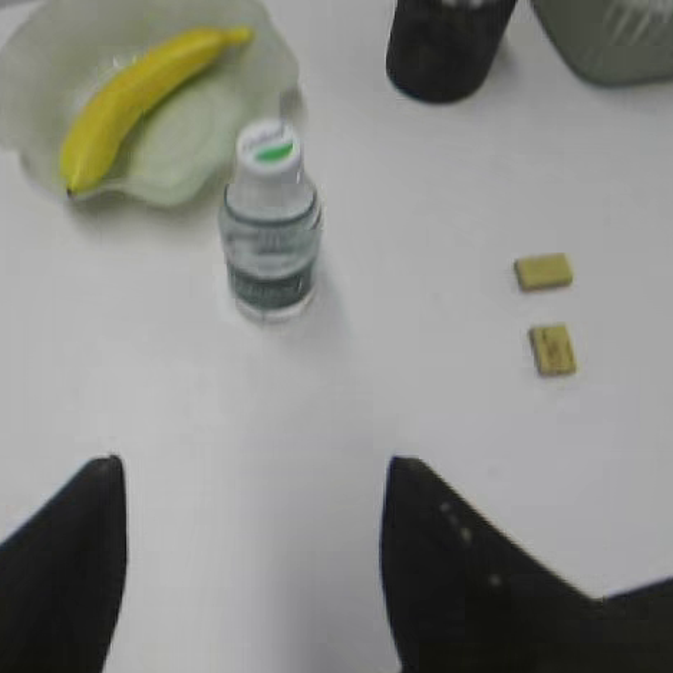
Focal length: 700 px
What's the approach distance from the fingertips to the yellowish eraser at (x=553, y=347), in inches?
12.3in
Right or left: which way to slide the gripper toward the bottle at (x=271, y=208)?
right
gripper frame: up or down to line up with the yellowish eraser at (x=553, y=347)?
down
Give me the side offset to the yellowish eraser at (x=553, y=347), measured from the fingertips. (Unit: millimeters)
right: 195mm
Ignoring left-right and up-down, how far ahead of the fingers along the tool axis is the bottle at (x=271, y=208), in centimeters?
24.7cm
